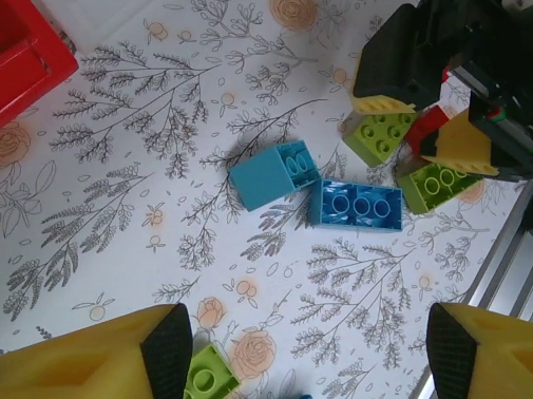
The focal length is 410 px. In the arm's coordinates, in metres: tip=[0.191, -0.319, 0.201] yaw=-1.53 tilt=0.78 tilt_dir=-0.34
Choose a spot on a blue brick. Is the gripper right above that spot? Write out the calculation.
Blue brick: pixel (282, 169)
Spot straight below the gripper: (209, 298)
Offset right in the image ≈ 0.037 m
Offset up in the image ≈ 0.078 m
Image right, in the arm's axes = (cos(yaw), sin(yaw)) = (cos(-1.53), sin(-1.53)) = (0.041, -0.999)
Image up, in the arm's axes = (-sin(yaw), cos(yaw)) = (0.999, 0.041)
Move = offset right × image right + offset up × image up = 0.037 × (0.041, -0.999) + 0.078 × (0.999, 0.041) = (0.079, -0.034) m
Goal = tip + move = (0.191, -0.319) + (0.079, -0.034) = (0.270, -0.353) m
Distance to move = √(0.079² + (-0.034)²) = 0.086 m
Lined up (within 0.02 m)? 0.086 ≥ 0.02, so no
